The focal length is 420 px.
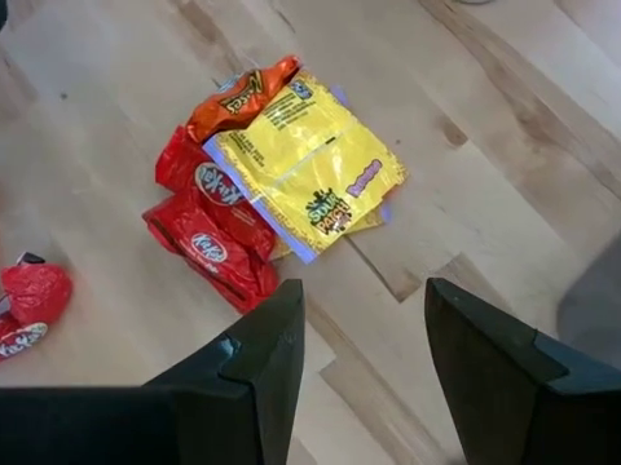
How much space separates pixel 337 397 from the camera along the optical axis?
0.224m

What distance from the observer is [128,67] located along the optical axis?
0.261 meters

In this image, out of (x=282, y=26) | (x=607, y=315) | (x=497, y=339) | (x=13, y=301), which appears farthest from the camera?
(x=282, y=26)

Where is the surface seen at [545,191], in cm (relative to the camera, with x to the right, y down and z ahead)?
(12.6, -2.2, 21.8)

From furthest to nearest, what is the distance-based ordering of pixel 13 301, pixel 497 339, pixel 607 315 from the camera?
pixel 13 301 > pixel 607 315 > pixel 497 339

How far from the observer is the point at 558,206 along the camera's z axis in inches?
8.51

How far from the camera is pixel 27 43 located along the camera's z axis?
0.273m

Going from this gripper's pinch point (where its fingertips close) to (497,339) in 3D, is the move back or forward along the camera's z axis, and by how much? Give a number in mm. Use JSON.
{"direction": "back", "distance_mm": 35}

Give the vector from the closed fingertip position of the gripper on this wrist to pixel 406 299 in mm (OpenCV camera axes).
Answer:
(35, 18, 115)

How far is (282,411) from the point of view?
78mm

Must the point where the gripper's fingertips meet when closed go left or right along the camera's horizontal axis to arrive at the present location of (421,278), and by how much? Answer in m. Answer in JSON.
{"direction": "right", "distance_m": 0.042}

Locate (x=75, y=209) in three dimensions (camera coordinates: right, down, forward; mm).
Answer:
(-138, -13, 257)

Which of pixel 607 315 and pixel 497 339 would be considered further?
pixel 607 315

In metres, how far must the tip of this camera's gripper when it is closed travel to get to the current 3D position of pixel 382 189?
0.121

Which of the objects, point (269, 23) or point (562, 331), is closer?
point (562, 331)

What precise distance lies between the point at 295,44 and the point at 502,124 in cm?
12.7

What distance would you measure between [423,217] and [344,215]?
0.046m

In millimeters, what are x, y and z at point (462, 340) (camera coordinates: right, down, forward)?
(32, 23, 87)

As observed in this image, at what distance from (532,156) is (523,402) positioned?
0.190 meters

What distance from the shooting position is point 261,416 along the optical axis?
0.210 ft

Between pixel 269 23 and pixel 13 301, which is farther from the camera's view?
pixel 269 23

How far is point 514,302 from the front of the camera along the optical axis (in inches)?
8.46

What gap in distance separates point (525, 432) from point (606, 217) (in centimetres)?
19.5

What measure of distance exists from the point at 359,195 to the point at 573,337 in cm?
13.2

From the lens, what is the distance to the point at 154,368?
24.0cm

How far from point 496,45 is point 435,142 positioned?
2.58 inches

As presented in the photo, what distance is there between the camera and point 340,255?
9.09 inches
